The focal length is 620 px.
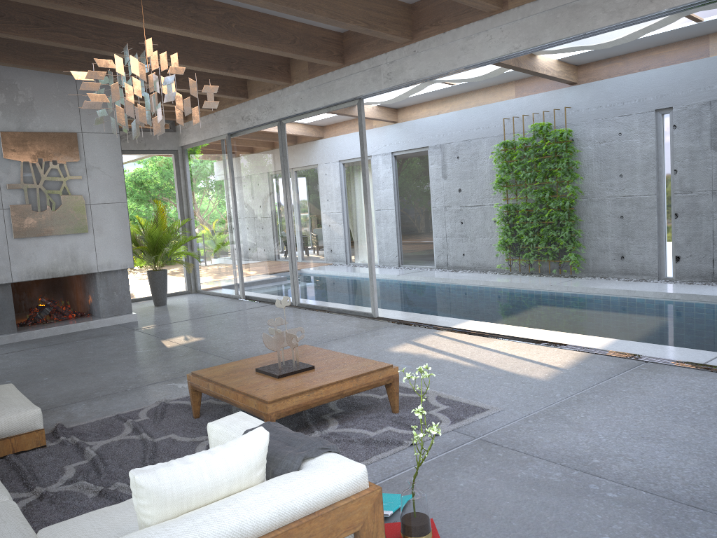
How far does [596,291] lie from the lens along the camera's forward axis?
8932 millimetres

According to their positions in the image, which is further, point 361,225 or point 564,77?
point 564,77

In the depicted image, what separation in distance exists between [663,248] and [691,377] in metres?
5.06

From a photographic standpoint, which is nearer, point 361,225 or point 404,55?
point 404,55

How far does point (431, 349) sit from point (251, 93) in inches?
204

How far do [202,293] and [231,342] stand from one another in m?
4.74

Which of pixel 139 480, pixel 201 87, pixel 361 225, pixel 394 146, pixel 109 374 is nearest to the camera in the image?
pixel 139 480

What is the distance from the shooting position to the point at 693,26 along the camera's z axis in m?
8.07

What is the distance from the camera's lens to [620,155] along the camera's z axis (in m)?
9.43

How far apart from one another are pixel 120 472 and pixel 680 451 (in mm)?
3148

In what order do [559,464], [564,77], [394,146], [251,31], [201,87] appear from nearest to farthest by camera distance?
1. [559,464]
2. [251,31]
3. [201,87]
4. [564,77]
5. [394,146]

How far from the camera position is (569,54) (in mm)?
9331

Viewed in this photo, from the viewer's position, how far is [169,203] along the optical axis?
1146 centimetres

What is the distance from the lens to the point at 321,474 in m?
2.21

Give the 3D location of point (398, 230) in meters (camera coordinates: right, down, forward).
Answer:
(0.87, -0.84, 13.49)

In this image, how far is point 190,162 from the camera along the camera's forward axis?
11.3m

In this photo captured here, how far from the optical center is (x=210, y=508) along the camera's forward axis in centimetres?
200

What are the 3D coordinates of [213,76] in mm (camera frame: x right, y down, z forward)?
(-2095, -2782, 8956)

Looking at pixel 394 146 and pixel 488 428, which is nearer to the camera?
pixel 488 428

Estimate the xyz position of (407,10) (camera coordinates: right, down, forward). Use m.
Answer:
(0.51, -2.72, 6.53)

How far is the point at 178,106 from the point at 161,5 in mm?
3114

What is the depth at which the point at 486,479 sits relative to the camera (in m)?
3.21

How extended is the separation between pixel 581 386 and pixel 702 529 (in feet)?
6.62
